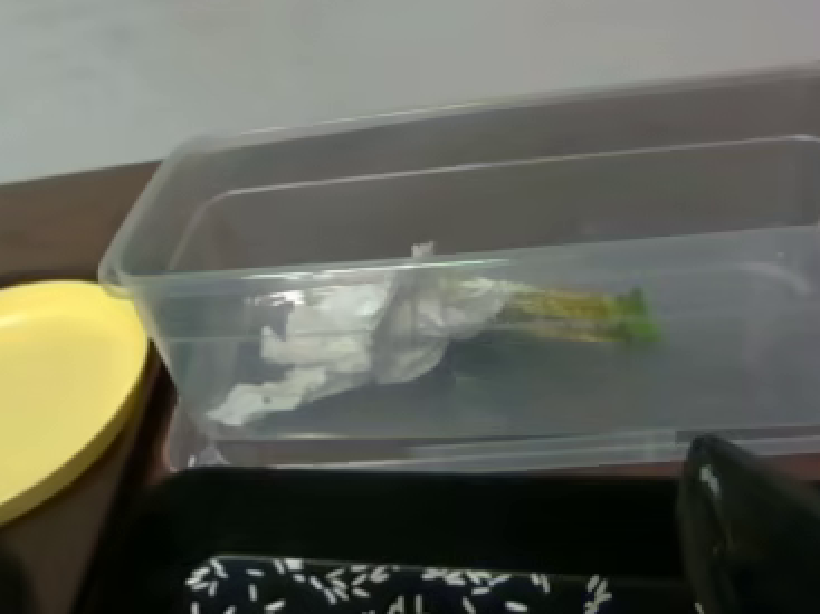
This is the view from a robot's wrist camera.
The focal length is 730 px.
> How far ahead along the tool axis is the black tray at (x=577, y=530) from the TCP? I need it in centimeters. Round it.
The black tray at (x=577, y=530): 11 cm.
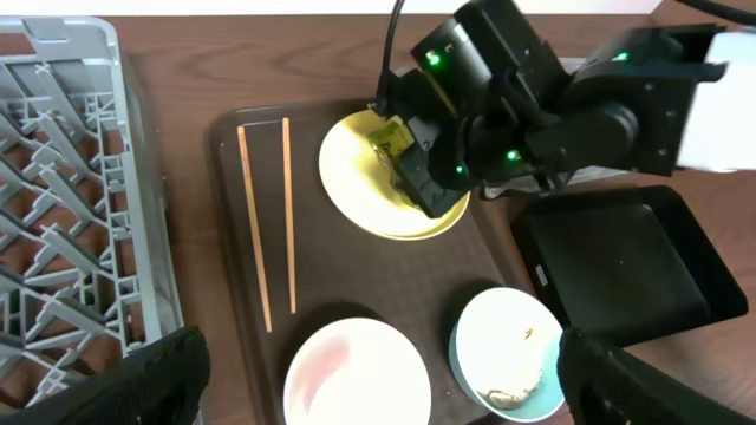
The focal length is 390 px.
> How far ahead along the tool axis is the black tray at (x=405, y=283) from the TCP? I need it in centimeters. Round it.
The black tray at (x=405, y=283): 26 cm.
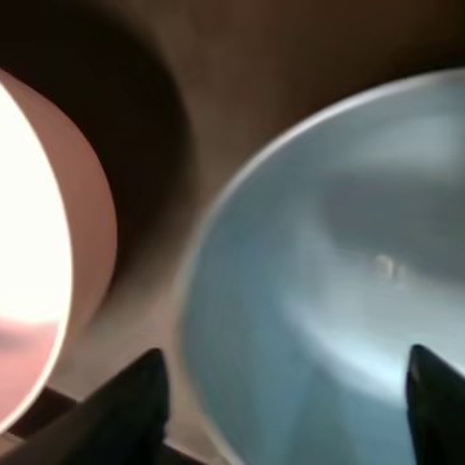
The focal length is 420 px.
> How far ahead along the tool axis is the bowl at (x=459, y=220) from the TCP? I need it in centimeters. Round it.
The bowl at (x=459, y=220): 5 cm.
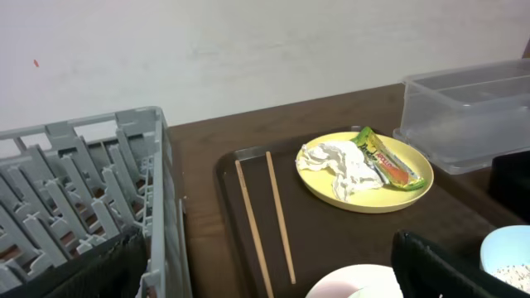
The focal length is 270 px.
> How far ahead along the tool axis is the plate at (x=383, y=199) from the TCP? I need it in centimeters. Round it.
The plate at (x=383, y=199): 21 cm.
